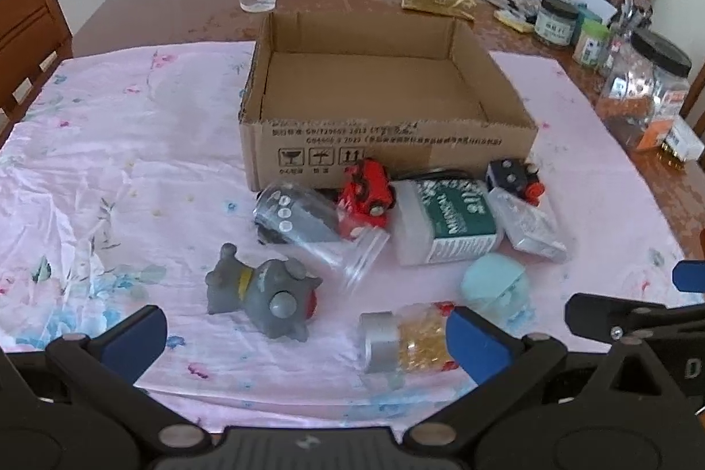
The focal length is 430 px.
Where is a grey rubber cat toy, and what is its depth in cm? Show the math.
Position in the image: (275, 293)
Endpoints: (206, 280), (315, 306)
Span in pixels = sqrt((315 - 206)^2 + (306 - 280)^2) = 112 px
True span: about 7.3 cm
Distance = focal length * true span / span in pixels = 430 * 7.3 / 112 = 28.0 cm
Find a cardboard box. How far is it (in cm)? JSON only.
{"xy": [339, 88], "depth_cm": 46.2}
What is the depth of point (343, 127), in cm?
31.5
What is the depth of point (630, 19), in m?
0.47
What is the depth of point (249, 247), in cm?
33.2
